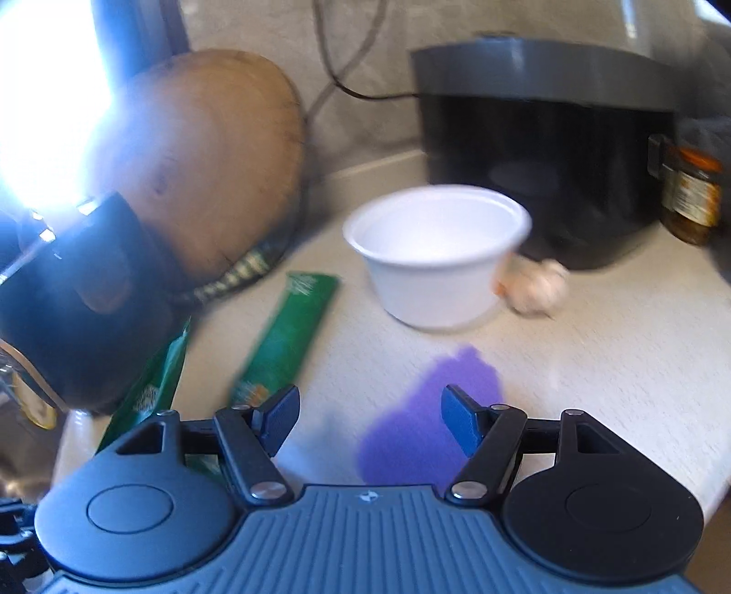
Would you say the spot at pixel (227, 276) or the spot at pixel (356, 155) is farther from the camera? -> The spot at pixel (356, 155)
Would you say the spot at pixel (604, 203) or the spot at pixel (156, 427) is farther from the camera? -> The spot at pixel (604, 203)
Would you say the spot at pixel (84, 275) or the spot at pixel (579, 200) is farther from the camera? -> The spot at pixel (579, 200)
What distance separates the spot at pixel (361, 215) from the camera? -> About 30.2 cm
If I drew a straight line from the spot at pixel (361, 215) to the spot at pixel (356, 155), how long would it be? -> About 29.3 cm
